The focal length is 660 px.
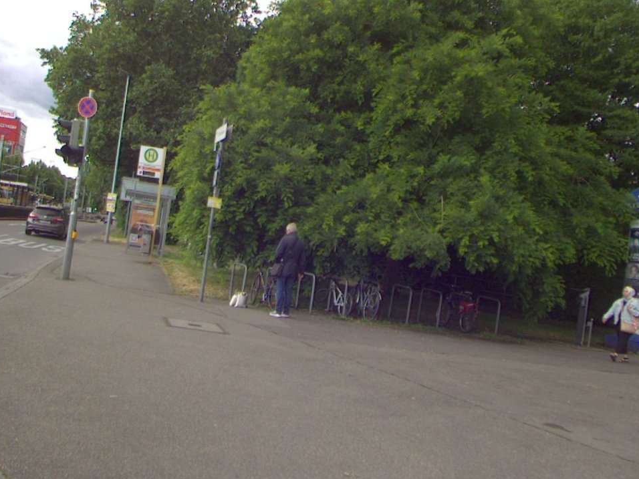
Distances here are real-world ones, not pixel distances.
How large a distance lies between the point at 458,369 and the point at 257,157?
24.4 ft

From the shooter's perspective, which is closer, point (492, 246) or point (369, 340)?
point (369, 340)

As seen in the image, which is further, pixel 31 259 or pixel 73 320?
pixel 31 259

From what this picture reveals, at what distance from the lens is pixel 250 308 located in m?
13.3

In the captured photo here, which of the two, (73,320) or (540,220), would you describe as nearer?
(73,320)

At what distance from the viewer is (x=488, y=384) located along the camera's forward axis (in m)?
9.09

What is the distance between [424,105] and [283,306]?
19.2 feet

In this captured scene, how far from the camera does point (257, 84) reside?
21471mm

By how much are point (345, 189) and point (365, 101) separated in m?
3.56

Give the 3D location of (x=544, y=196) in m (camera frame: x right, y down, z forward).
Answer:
(5.44, -1.04, 16.88)

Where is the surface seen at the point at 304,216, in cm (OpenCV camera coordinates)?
(-37, -51, 1497)

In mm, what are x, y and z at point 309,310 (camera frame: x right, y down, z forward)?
(-265, 1577, 15261)

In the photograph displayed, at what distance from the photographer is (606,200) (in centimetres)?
1816

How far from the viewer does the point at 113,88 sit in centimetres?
4524

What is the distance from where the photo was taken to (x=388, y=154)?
51.9 feet

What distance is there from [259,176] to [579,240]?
8354mm

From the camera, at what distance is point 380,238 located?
13.6m

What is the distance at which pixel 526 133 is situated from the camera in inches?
622

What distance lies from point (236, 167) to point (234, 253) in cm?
195

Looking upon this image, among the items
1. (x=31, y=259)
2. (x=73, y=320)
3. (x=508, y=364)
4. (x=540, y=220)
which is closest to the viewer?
(x=73, y=320)

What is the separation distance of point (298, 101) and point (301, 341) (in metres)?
7.86

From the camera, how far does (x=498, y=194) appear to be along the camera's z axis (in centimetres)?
1495

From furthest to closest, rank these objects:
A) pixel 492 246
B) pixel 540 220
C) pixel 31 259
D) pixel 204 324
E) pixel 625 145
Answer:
pixel 625 145 → pixel 31 259 → pixel 540 220 → pixel 492 246 → pixel 204 324
